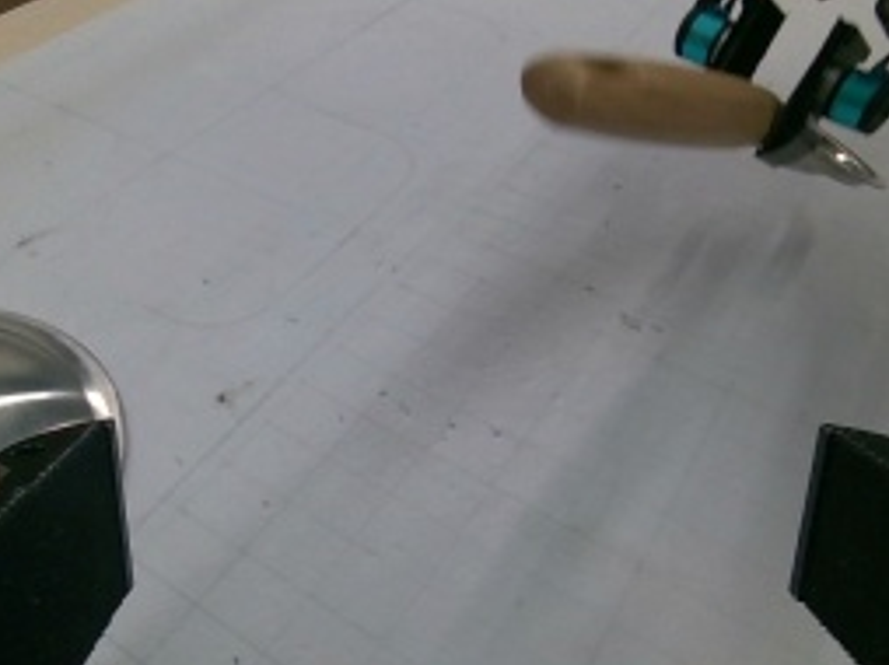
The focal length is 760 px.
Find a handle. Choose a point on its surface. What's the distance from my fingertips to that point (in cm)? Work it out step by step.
Where the fingertips would meet: at (450, 466), depth ≈ 11.4 cm
Handle: at (638, 99), depth ≈ 20.1 cm
Forward = object depth - fingertip depth = 20.1 - 11.4 = 8.7 cm
Right of the fingertips ≈ 5.8 cm
Down from the fingertips ≈ -9.2 cm
Straight-line distance = sqrt(forward^2 + right^2 + down^2) = sqrt(8.7^2 + 5.8^2 + (-9.2)^2) = 13.9 cm
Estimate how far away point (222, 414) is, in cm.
24.6
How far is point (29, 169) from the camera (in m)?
0.331
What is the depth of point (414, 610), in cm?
20.5
